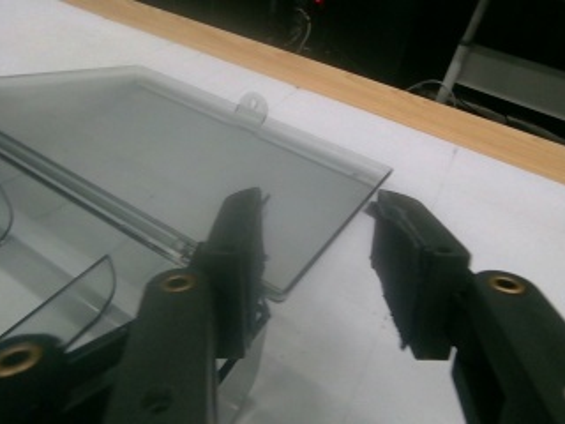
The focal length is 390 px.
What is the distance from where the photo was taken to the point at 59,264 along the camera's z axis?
0.500 ft

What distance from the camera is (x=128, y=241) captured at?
164mm

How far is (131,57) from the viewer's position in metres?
0.295

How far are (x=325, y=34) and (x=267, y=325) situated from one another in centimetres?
184.5

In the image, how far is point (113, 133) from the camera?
22.2 centimetres

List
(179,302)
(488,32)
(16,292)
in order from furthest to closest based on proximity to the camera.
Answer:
(488,32), (16,292), (179,302)

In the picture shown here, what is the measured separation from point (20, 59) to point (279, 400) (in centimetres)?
29.3

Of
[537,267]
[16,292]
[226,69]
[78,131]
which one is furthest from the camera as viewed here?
[226,69]

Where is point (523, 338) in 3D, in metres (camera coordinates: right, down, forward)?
(0.035, 0.018, 0.054)

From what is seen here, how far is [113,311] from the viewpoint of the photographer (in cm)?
13.8

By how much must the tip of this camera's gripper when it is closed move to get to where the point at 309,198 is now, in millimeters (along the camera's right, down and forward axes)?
(3, -13, 85)

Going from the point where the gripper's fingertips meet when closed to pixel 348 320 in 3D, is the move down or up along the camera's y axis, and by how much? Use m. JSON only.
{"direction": "down", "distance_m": 0.036}

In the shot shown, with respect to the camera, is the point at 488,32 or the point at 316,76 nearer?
the point at 316,76

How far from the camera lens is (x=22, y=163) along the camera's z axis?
12.0 cm

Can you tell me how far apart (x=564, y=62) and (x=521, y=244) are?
1401 mm

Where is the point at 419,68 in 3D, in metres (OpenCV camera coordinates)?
(0.520, -0.547, 1.443)

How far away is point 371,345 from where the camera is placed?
0.142 metres

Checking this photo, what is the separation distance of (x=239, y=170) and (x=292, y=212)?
0.041m

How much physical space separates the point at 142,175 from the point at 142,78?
0.111m

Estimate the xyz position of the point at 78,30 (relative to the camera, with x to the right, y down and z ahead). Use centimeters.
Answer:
(-17.0, -15.1, 32.1)

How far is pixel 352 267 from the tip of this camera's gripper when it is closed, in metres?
0.061

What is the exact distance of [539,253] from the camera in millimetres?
185

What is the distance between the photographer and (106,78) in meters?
0.267

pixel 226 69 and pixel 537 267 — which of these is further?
pixel 226 69

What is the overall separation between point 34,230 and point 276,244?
0.102 meters

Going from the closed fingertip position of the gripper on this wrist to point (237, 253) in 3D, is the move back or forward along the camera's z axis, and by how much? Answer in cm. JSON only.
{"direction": "back", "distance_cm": 4.0}
